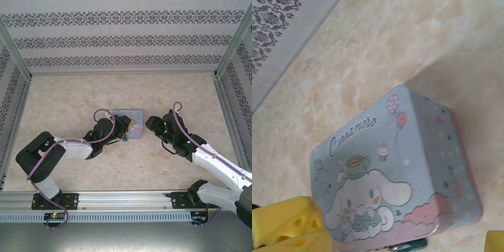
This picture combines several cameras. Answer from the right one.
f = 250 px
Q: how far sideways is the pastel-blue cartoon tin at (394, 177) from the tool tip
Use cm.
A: Left: 1.1 cm
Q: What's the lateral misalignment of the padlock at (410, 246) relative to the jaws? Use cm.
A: Right: 0.4 cm
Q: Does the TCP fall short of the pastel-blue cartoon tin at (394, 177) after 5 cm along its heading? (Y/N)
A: Y
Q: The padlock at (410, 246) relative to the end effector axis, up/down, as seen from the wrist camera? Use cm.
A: Down: 12.6 cm
